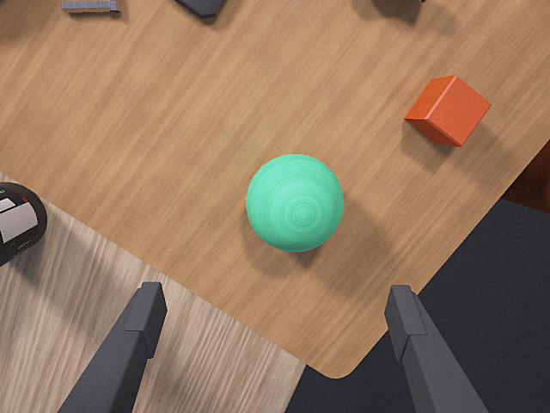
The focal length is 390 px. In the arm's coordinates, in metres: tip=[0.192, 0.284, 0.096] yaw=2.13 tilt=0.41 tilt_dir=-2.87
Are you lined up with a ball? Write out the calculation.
Ball: pixel (295, 202)
Where the gripper would land: (251, 202)
Offset right in the picture ~ 0.025 m
Offset up in the picture ~ 0.003 m
Picture right, in the arm's axes = (cos(yaw), sin(yaw)) = (cos(2.13), sin(2.13)) = (-0.531, 0.848)
Picture up, in the arm's axes = (-sin(yaw), cos(yaw)) = (-0.848, -0.531)
Move = offset right * picture right + offset up * picture up = 0.025 * (-0.531, 0.848) + 0.003 * (-0.848, -0.531) = (-0.016, 0.020) m
Goal = tip + move = (0.192, 0.284) + (-0.016, 0.020) = (0.176, 0.304) m
Distance to move = sqrt((-0.016)**2 + 0.020**2) = 0.026 m
Lined up (within 0.02 m)? 0.026 >= 0.02, so no
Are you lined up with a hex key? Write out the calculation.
Hex key: pixel (90, 6)
Where the gripper would land: (251, 202)
Offset right in the picture ~ -0.101 m
Offset up in the picture ~ 0.121 m
Picture right, in the arm's axes = (cos(yaw), sin(yaw)) = (cos(2.13), sin(2.13)) = (-0.531, 0.848)
Picture up, in the arm's axes = (-sin(yaw), cos(yaw)) = (-0.848, -0.531)
Move = offset right * picture right + offset up * picture up = -0.101 * (-0.531, 0.848) + 0.121 * (-0.848, -0.531) = (-0.049, -0.150) m
Goal = tip + move = (0.192, 0.284) + (-0.049, -0.150) = (0.143, 0.134) m
Distance to move = sqrt((-0.049)**2 + (-0.150)**2) = 0.158 m
Lined up (within 0.02 m)? 0.158 >= 0.02, so no
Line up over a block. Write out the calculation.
Block: pixel (448, 111)
Where the gripper would land: (251, 202)
Offset right in the picture ~ 0.135 m
Offset up in the picture ~ 0.059 m
Picture right, in the arm's axes = (cos(yaw), sin(yaw)) = (cos(2.13), sin(2.13)) = (-0.531, 0.848)
Picture up, in the arm's axes = (-sin(yaw), cos(yaw)) = (-0.848, -0.531)
Move = offset right * picture right + offset up * picture up = 0.135 * (-0.531, 0.848) + 0.059 * (-0.848, -0.531) = (-0.122, 0.083) m
Goal = tip + move = (0.192, 0.284) + (-0.122, 0.083) = (0.070, 0.367) m
Distance to move = sqrt((-0.122)**2 + 0.083**2) = 0.148 m
Already lined up (within 0.02 m)? 0.148 >= 0.02, so no
